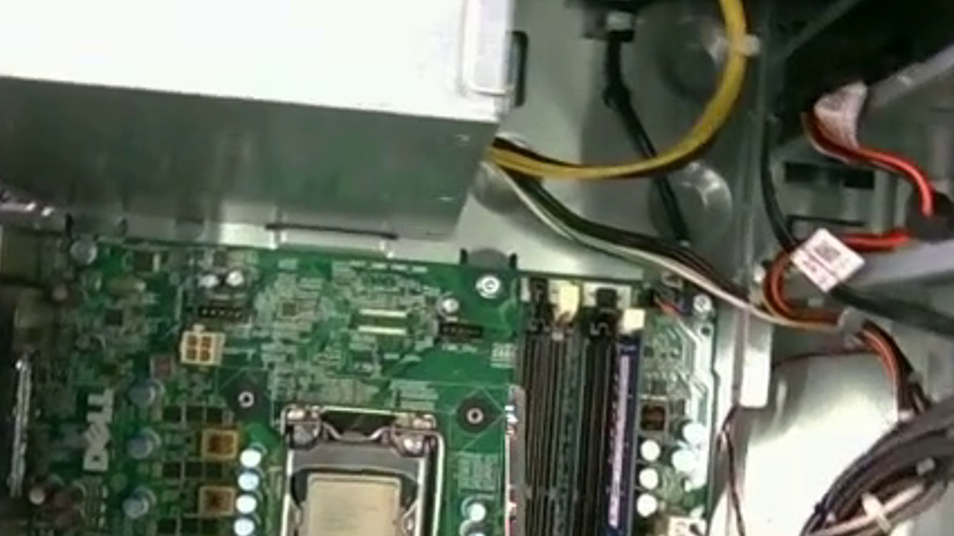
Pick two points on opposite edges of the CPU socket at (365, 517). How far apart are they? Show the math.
True size ~ 5.0 cm
Edge pixels: (281, 515), (436, 519)
Apparent size = sqrt((436 - 281)**2 + (519 - 515)**2) = 155 px
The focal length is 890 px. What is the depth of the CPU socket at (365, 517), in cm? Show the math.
Depth = focal length * true size / apparent size = 890 * 5.0 / 155 = 28.7 cm
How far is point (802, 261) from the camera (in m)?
0.243
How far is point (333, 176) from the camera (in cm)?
21.2
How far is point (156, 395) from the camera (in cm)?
28.3
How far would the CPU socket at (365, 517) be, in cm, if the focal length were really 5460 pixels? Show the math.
Depth = focal length * true size / apparent size = 5460 * 5.0 / 155 = 176.1 cm
